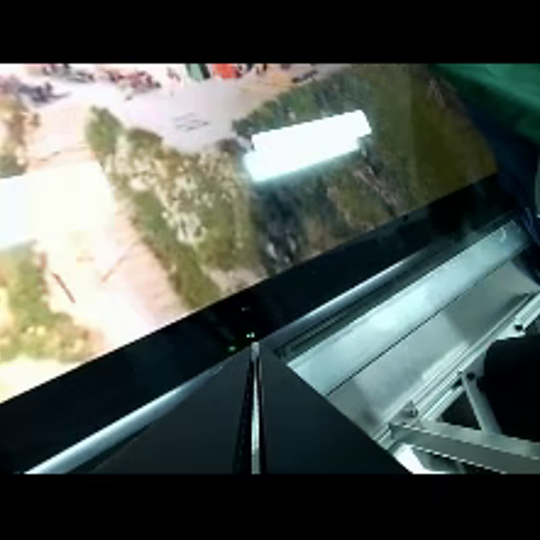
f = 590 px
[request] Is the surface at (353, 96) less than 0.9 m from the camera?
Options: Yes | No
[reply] Yes
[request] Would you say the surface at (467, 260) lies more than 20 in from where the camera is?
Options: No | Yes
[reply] Yes
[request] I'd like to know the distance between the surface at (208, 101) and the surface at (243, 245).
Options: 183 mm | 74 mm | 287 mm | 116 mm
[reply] 116 mm
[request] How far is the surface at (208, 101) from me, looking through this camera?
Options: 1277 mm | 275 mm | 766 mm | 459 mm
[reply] 459 mm
